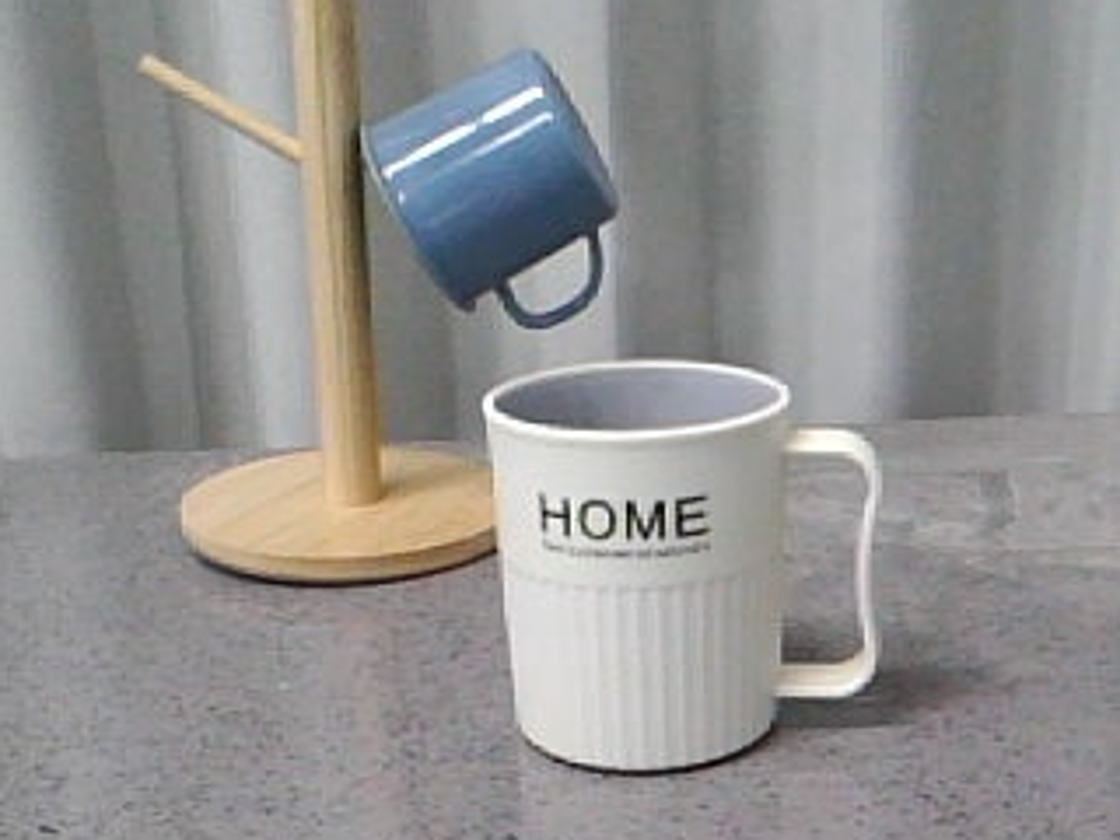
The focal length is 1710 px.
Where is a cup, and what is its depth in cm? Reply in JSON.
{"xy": [638, 470], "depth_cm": 40.9}
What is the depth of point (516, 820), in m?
0.427
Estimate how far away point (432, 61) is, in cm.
71.7
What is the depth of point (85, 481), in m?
0.720
